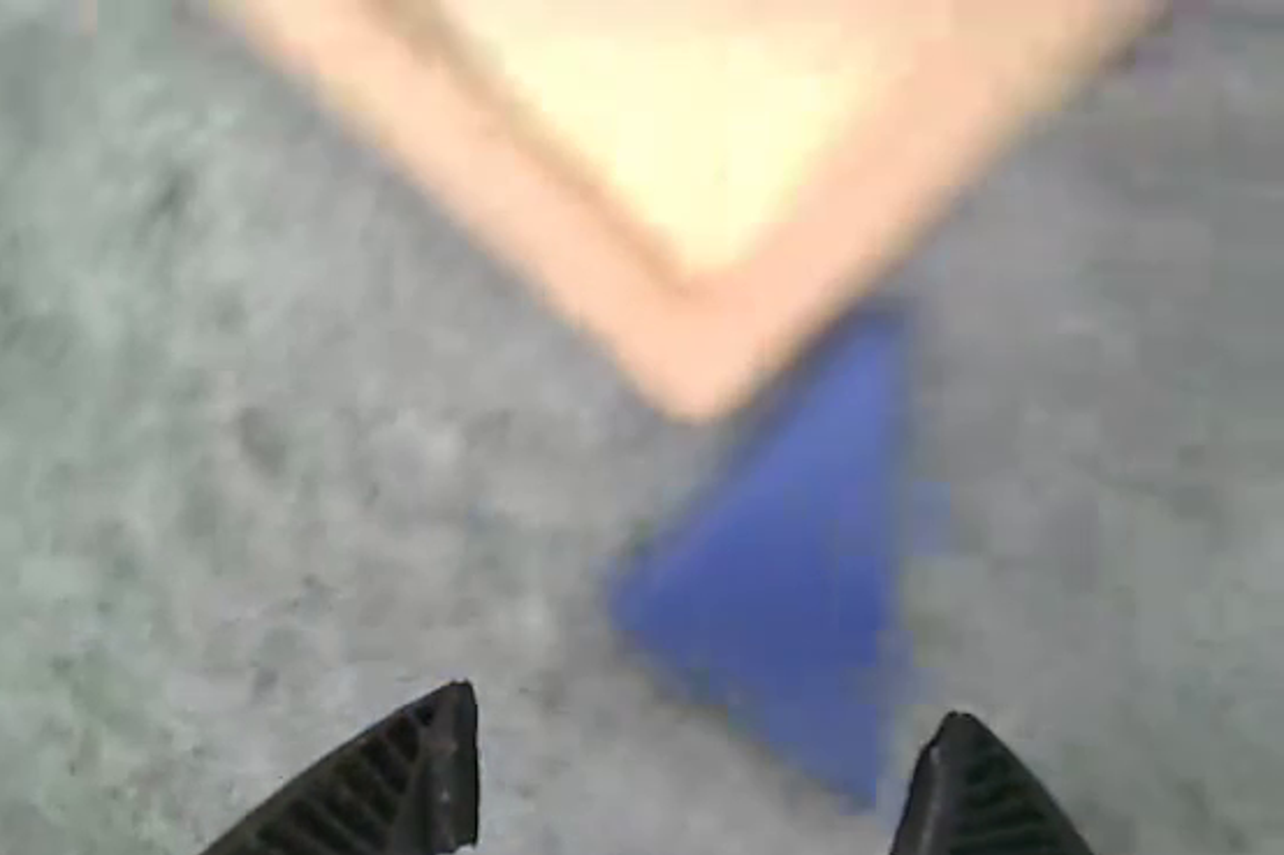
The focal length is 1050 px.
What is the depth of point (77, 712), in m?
0.15
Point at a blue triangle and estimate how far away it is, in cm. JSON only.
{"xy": [761, 601], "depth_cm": 13.4}
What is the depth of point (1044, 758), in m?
0.15
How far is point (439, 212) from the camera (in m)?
0.12
